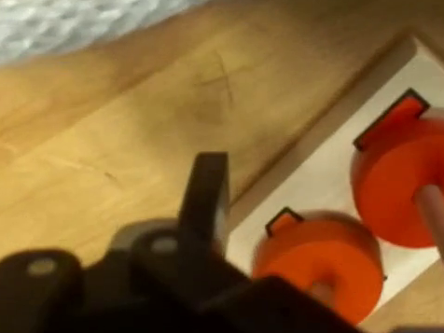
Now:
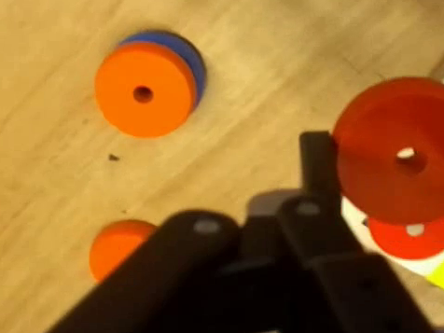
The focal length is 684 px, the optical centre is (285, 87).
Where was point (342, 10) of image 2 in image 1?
hidden
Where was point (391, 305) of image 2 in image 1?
on the gripper
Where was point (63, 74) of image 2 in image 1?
out of view
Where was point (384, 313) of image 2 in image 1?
on the gripper
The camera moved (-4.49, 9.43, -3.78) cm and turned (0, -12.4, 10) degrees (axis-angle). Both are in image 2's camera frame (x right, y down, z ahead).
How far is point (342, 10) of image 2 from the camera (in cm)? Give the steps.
In image 1: hidden, so can't triangulate
Depth ≈ 25.5 cm
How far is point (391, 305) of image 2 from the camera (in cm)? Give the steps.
In image 1: it moves with the camera, so can't triangulate
Depth ≈ 9.3 cm
